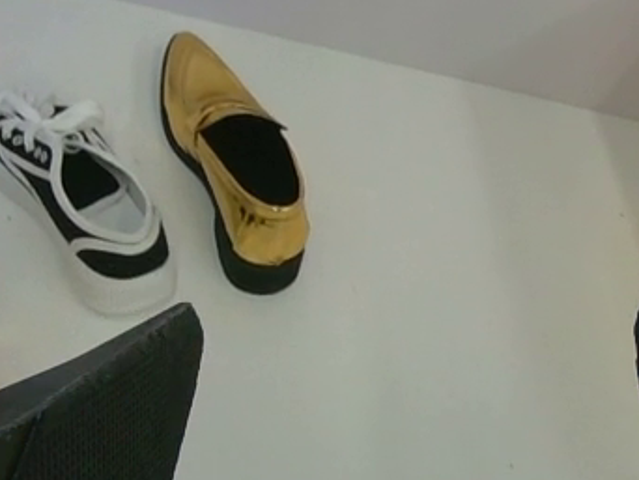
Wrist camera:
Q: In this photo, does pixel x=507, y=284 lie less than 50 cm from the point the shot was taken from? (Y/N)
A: N
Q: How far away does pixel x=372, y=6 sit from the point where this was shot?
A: ~82.5 cm
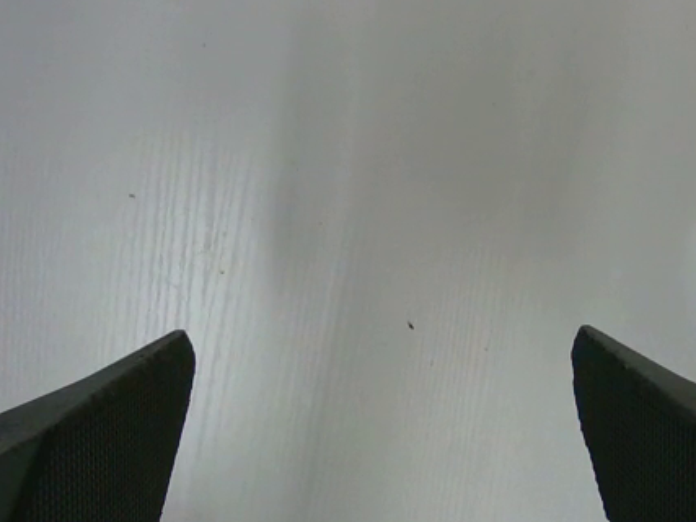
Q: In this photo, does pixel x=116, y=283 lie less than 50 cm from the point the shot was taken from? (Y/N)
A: Y
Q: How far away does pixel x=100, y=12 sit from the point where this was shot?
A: ~32.0 cm
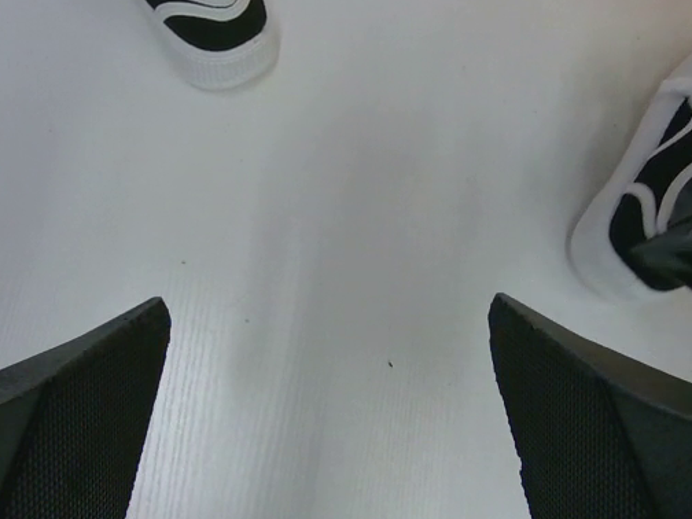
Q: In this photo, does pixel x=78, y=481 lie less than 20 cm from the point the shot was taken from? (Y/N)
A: Y
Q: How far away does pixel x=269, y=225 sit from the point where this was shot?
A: ~38.7 cm
